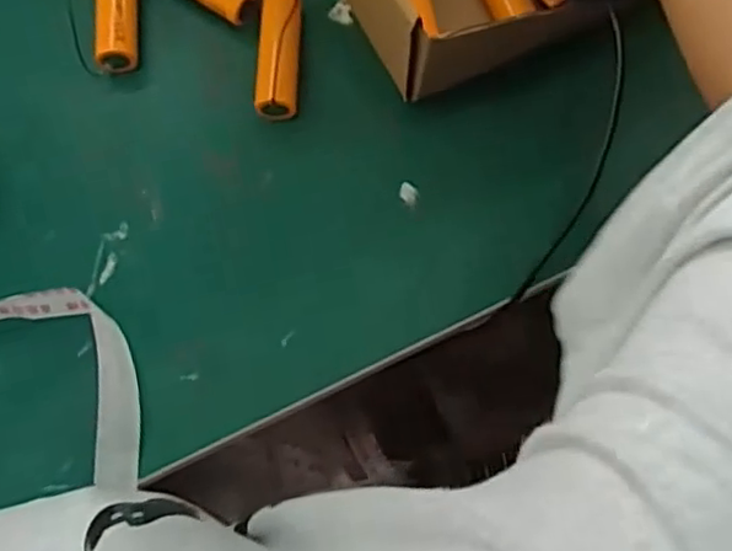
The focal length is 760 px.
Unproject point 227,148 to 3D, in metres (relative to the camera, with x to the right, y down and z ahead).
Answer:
(-0.075, -0.069, 0.409)

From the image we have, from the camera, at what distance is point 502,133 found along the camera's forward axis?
39.7 cm

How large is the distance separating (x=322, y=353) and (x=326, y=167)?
10.1 cm

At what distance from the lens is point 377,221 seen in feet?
1.289

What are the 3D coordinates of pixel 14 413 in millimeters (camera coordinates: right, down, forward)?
(-173, 68, 373)

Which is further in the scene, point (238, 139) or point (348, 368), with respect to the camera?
point (238, 139)

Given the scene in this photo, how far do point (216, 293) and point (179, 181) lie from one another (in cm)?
6.6

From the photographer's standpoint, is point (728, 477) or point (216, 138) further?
point (216, 138)

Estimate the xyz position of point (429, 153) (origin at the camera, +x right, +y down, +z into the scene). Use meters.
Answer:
(0.034, -0.065, 0.401)

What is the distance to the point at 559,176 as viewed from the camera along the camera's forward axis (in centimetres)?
38.0

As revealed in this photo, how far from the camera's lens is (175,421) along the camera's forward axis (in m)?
0.363

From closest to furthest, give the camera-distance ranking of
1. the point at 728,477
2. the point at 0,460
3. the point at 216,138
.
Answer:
the point at 728,477
the point at 0,460
the point at 216,138

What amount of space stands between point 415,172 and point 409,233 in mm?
34

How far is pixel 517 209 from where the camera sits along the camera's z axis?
14.98 inches

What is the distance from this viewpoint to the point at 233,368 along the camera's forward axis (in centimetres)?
37.3

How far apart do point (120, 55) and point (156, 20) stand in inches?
1.42

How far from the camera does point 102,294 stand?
0.380 m

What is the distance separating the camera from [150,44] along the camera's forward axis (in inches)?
16.60

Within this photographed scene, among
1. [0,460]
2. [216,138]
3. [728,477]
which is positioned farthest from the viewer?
[216,138]

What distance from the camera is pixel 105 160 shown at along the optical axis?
40.6 cm

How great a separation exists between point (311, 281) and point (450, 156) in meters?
0.098

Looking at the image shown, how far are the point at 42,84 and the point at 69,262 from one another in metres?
0.110
